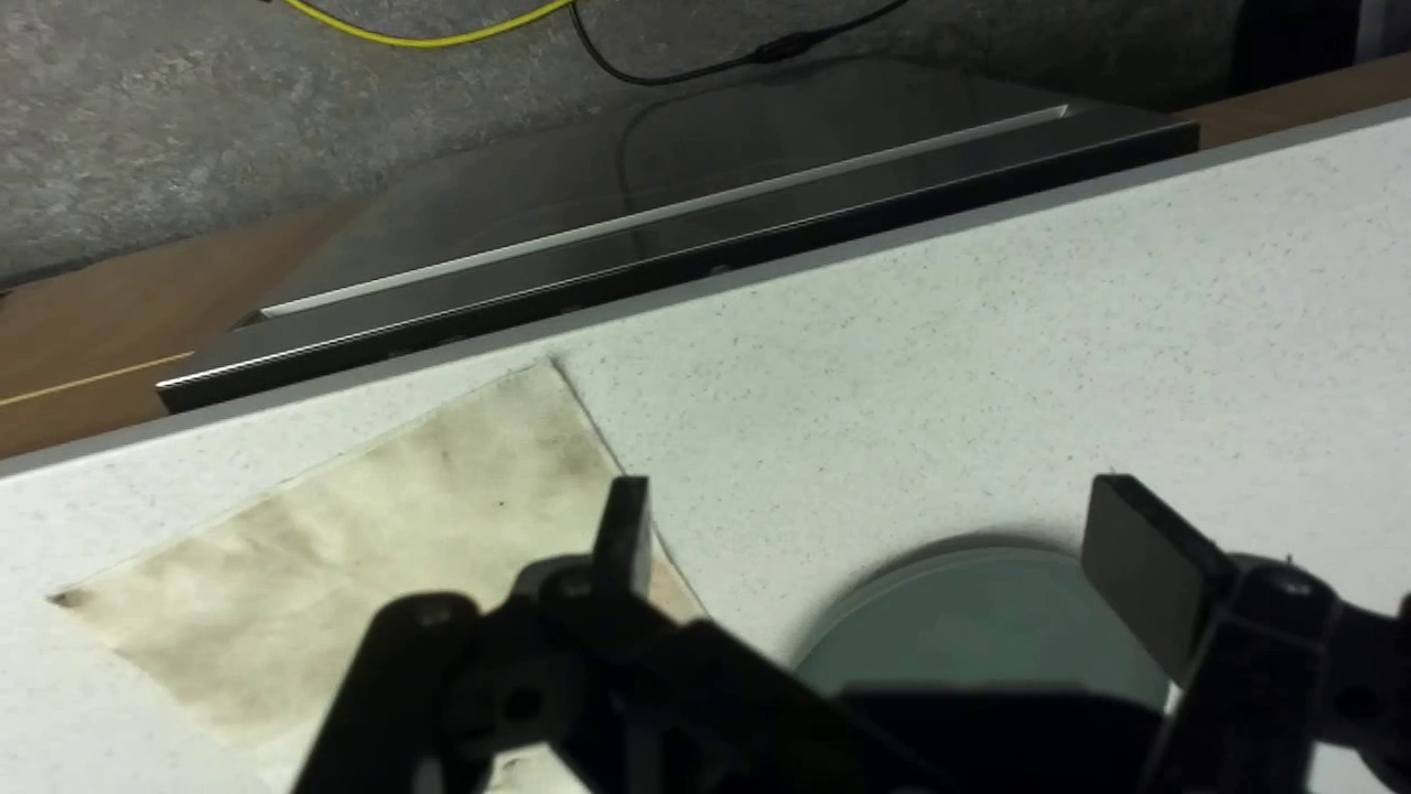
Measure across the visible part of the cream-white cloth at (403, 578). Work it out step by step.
Physical size ~ 28.3 cm
Edge pixels: (169, 692), (615, 475)
Size in the image = sqrt((615 - 169)**2 + (692 - 475)**2) = 496 px
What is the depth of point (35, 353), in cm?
69.0
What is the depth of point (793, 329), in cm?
40.2
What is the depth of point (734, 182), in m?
0.560
